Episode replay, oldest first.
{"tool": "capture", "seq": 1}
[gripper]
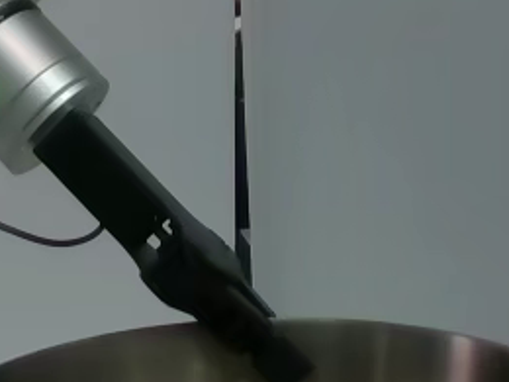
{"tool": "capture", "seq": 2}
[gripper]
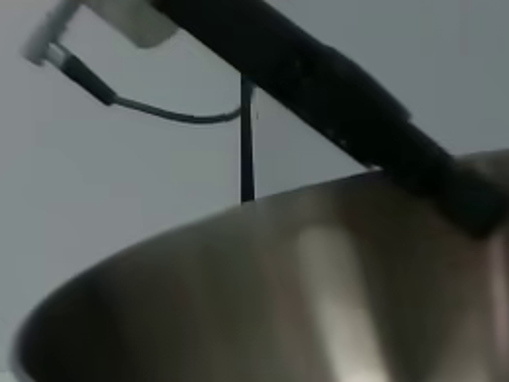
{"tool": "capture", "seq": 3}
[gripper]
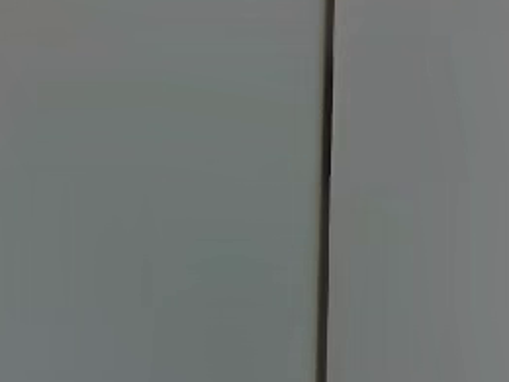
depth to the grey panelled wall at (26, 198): 433 millimetres
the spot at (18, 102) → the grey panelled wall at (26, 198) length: 35 millimetres
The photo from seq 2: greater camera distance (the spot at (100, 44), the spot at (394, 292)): the spot at (100, 44)
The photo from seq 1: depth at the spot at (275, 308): 1008 millimetres
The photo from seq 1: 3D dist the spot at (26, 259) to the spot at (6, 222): 34 millimetres
